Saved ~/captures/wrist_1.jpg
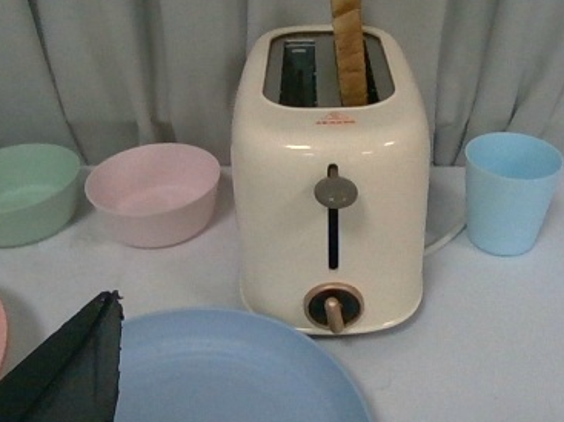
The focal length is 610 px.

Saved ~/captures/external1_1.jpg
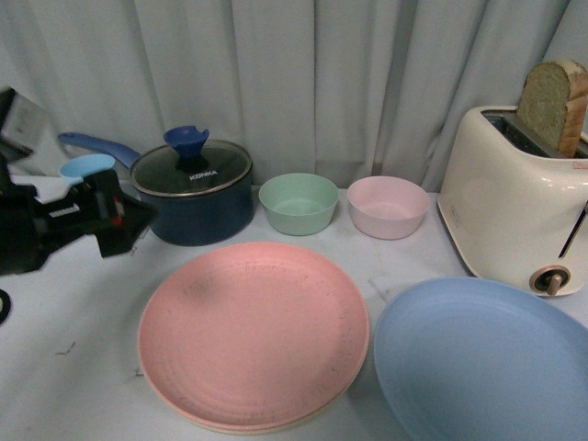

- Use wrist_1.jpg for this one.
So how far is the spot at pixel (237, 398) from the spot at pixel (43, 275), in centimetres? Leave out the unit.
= 21.3
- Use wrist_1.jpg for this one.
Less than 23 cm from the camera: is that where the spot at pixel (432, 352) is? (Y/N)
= N
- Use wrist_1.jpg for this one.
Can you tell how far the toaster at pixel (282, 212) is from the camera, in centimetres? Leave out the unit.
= 37.8
